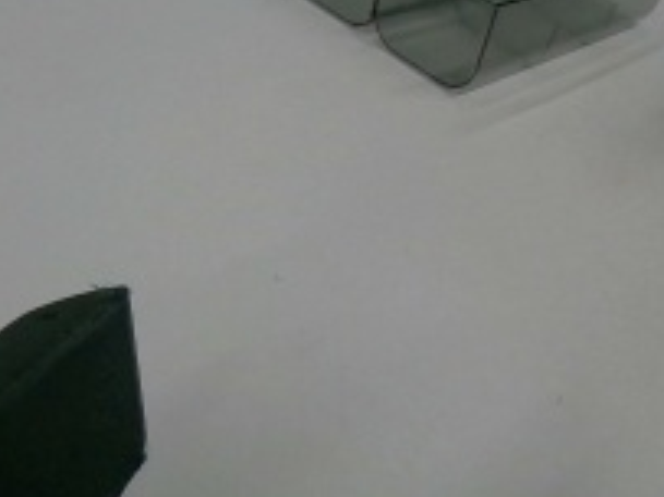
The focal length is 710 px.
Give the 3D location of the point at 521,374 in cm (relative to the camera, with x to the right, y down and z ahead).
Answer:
(5.7, 3.8, 20.8)

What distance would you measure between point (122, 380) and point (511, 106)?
269mm

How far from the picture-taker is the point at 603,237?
0.859ft

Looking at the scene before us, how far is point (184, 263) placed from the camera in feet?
0.725

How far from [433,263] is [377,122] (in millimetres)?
81

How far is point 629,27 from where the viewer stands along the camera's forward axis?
40.7 centimetres

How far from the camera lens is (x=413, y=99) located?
309 mm

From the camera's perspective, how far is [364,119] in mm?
292

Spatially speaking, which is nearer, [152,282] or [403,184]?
[152,282]

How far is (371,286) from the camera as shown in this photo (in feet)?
0.739

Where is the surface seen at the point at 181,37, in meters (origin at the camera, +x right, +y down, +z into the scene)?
(-0.062, -0.089, 0.312)

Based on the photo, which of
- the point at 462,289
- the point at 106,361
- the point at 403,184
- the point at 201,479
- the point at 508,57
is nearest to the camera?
the point at 106,361

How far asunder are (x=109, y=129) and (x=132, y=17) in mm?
80

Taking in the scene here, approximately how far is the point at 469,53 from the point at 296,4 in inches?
3.89

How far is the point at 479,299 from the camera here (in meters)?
0.228

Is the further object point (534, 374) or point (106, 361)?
point (534, 374)

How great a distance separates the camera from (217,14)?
0.333 meters

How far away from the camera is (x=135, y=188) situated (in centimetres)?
24.2

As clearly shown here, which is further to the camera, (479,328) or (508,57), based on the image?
(508,57)

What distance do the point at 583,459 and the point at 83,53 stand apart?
0.237m

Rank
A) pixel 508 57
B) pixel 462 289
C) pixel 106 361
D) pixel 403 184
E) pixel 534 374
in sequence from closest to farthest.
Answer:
pixel 106 361, pixel 534 374, pixel 462 289, pixel 403 184, pixel 508 57

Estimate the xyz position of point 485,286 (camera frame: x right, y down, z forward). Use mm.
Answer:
(52, 13, 233)

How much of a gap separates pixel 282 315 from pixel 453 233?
73 mm
